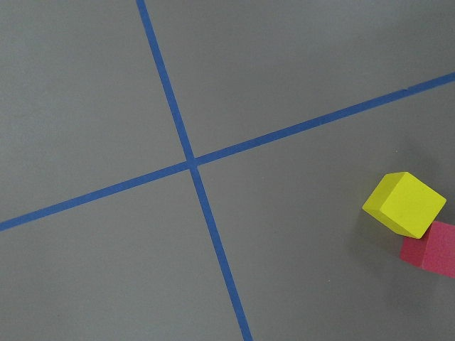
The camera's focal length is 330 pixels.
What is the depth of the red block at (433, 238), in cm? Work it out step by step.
Physical size ≈ 4.9 cm
Edge pixels: (426, 269), (438, 221)
Size in the image = √((438 − 426)² + (269 − 221)²) = 49 px
Distance from the camera = focal length × physical size / size in the image = 330 × 4.9 / 49 = 33.0 cm
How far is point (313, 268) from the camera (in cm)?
37.9
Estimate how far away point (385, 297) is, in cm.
37.4
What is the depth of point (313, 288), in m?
0.38
